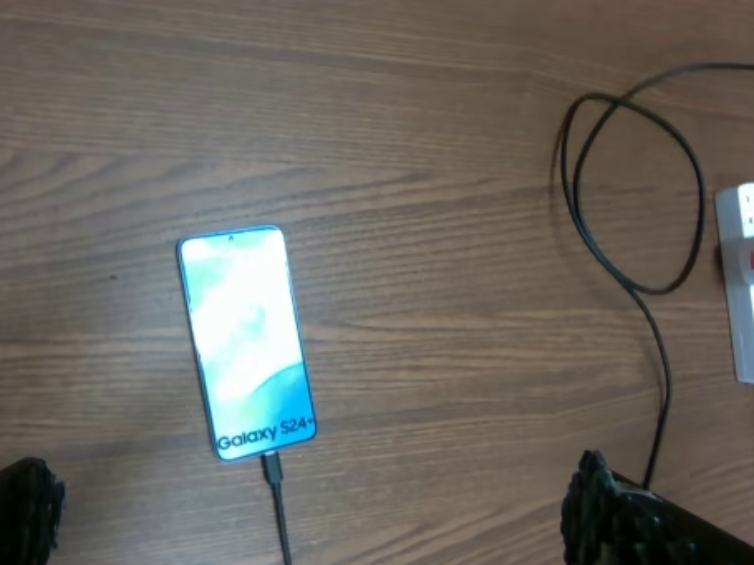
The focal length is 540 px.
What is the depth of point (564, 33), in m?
0.515
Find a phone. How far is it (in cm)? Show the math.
Location: (236, 262)
Opposite edges: (227, 232), (268, 452)
Apparent span = √((268 − 227)² + (452 − 232)²) = 224 px
Actual span ≈ 15.7 cm
Distance = focal length × actual span / apparent span = 540 × 15.7 / 224 = 37.8 cm
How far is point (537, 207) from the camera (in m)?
0.487
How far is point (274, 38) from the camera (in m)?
0.413
